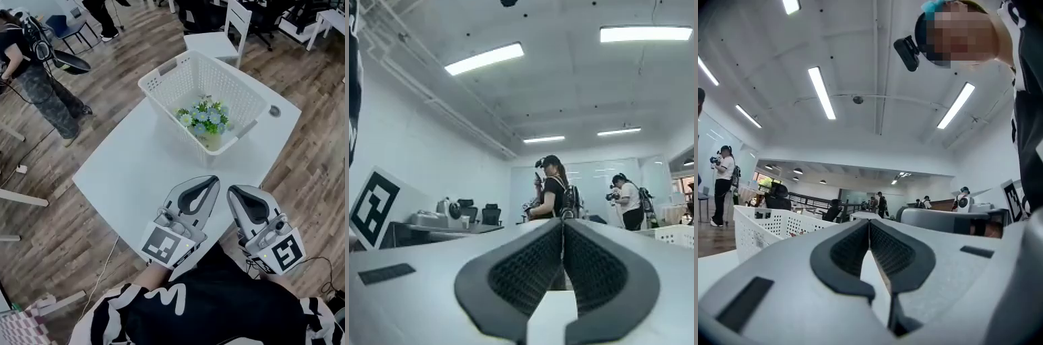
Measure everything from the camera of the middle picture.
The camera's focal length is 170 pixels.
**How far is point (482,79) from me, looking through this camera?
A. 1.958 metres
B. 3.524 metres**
B

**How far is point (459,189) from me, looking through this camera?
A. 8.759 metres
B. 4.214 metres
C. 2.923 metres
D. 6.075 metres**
B

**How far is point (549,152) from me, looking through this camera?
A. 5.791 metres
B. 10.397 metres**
A

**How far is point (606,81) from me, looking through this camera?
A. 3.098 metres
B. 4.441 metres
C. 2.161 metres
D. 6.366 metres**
A

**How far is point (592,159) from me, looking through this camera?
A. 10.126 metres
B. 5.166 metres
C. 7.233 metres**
B

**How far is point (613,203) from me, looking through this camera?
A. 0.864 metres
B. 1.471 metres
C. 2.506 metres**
C

